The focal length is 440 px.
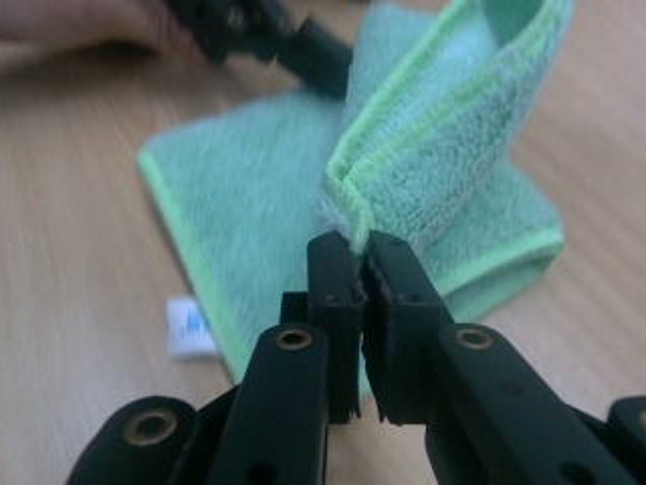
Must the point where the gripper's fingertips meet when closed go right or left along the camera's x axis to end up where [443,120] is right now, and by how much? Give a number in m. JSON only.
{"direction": "right", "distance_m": 0.019}

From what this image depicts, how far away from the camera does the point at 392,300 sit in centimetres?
7.4

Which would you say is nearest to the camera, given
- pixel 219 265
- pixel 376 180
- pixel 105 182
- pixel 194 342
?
pixel 376 180

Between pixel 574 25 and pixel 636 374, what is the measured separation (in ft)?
0.548

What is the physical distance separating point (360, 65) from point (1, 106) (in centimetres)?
20.2

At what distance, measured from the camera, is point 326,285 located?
0.259 feet

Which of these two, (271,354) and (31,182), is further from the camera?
(31,182)

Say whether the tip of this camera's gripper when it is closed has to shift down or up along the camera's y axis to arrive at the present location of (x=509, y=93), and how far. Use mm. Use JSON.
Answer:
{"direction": "up", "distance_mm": 38}

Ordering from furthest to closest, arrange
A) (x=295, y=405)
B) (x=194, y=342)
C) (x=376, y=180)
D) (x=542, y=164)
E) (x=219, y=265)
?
(x=542, y=164), (x=194, y=342), (x=219, y=265), (x=376, y=180), (x=295, y=405)

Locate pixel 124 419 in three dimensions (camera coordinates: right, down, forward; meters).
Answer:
(-0.025, 0.023, 0.055)

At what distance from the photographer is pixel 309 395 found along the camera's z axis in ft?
0.191

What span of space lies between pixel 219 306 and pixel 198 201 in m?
0.038

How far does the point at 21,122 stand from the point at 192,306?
0.497ft

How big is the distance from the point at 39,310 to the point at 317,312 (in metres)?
0.146

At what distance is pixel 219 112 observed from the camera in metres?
0.211

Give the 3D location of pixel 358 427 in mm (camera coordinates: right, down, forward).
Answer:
(11, 58, 137)

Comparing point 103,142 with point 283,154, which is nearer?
point 283,154

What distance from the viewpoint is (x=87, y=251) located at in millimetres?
180

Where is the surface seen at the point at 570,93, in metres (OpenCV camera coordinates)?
(0.108, -0.065, 0.192)

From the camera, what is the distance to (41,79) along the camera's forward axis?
24.0 cm

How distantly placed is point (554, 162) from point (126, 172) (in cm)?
18.4

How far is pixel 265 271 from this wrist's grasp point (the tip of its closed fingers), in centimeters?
3.0

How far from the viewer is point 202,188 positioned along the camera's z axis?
0.152 meters

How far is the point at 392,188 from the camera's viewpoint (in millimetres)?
99

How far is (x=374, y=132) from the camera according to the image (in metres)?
0.108

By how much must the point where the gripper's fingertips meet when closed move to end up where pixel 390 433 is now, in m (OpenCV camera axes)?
(0.014, 0.052, 0.023)

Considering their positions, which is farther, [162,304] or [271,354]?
[162,304]
